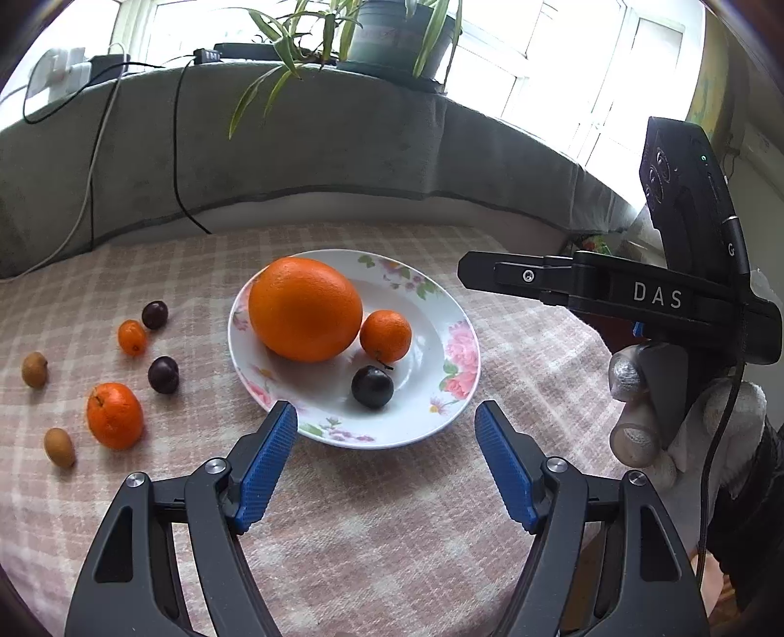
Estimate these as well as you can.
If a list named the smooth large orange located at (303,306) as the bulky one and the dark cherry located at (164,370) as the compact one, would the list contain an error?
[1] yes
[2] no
[2]
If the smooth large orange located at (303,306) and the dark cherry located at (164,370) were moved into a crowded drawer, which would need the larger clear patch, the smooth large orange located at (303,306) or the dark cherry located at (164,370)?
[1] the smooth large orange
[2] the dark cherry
[1]
